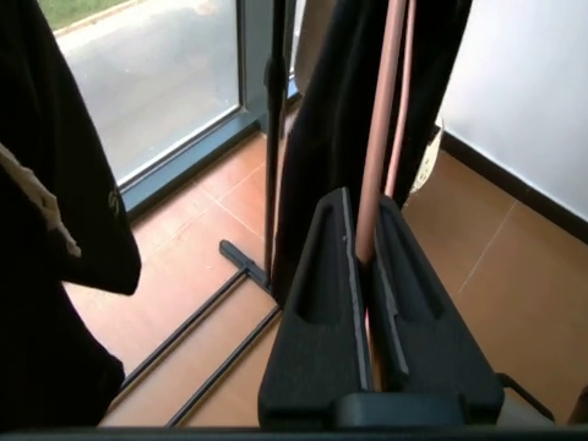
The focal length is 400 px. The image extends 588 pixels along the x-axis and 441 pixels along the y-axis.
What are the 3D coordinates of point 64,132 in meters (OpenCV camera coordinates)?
(-0.231, -0.089, 0.418)

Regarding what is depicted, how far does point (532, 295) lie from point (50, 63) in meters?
1.394

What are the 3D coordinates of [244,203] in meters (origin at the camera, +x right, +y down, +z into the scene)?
(-0.166, -0.058, 1.378)

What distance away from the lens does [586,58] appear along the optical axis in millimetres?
1011

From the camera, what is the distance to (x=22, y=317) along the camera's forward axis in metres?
0.358

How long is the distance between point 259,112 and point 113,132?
521mm

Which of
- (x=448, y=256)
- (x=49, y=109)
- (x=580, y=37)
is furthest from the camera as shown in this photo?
(x=448, y=256)

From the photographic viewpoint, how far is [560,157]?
1.240 metres

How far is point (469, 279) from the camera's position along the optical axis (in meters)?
1.275

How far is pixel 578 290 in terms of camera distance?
1.271 metres

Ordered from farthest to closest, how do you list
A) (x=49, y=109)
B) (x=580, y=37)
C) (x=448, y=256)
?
(x=448, y=256) → (x=580, y=37) → (x=49, y=109)

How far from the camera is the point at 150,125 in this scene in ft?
4.386

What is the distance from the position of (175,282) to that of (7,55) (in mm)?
960

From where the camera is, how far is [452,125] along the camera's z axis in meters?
1.459

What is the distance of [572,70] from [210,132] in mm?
1182

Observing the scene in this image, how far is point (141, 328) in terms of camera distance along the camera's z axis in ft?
3.733

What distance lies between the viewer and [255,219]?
134.5cm

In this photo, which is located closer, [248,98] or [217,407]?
[217,407]

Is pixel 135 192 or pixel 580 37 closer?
pixel 580 37

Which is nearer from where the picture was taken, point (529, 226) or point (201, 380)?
point (201, 380)

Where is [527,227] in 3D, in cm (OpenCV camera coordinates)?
(86.1, 2.4, 139.6)

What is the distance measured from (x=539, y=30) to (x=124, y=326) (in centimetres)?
142.0
